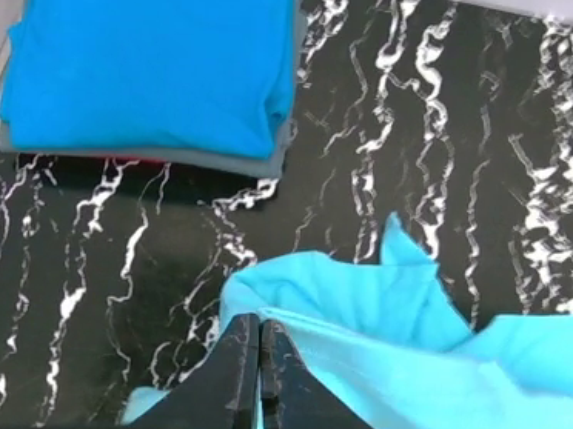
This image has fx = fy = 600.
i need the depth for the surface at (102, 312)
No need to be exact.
473 mm.
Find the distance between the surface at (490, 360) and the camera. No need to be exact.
467 mm.
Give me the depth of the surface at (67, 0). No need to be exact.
530 mm.
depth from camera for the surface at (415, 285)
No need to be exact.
493 mm.
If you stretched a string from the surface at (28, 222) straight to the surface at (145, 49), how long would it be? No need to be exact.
176 mm.
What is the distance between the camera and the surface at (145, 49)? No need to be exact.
512 mm.
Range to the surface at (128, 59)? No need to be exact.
508 mm.
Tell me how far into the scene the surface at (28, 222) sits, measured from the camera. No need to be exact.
500 mm.
